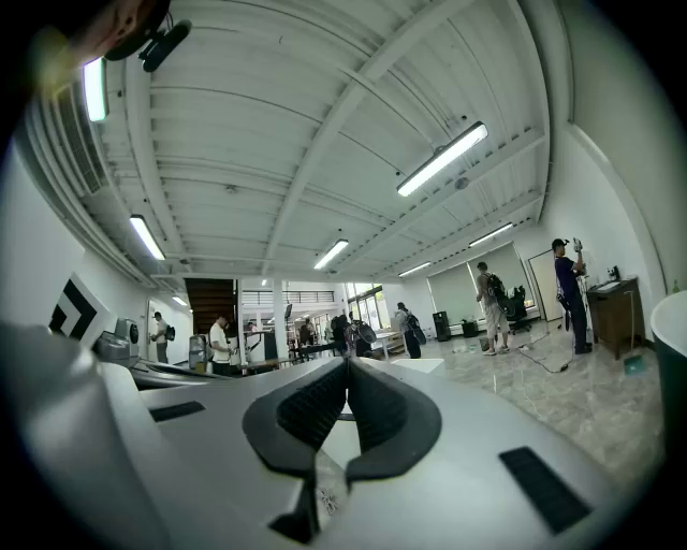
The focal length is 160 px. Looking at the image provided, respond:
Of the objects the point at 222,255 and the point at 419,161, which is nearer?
the point at 419,161

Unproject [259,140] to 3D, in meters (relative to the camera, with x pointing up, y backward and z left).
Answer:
(1.344, -1.199, 0.879)

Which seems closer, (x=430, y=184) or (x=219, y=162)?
(x=219, y=162)

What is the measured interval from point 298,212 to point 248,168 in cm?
97.1

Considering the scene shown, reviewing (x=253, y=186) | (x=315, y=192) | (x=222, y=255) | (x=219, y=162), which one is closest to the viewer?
(x=219, y=162)

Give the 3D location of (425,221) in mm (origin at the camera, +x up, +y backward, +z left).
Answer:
(1134, -3090, -1605)

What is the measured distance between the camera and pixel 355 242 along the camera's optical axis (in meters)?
3.485

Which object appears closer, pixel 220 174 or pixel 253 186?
pixel 220 174

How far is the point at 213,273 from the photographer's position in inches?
126.67

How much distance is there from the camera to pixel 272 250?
2.891m

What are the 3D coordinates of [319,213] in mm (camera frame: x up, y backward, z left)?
(991, -2426, 454)

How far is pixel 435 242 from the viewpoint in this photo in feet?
13.467

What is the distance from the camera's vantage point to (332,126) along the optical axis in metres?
1.091

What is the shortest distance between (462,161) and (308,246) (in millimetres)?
3075

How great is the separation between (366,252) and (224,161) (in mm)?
2997

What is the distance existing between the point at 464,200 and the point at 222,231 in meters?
4.369

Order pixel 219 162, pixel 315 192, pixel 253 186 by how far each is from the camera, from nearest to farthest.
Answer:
pixel 219 162, pixel 253 186, pixel 315 192

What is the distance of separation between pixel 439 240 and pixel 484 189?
1892 mm

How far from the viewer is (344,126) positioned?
1.250 metres

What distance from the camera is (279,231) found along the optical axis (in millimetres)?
2395

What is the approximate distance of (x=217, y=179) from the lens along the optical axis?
144.2 cm

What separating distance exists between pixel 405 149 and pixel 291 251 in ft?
9.220

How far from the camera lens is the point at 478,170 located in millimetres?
1717
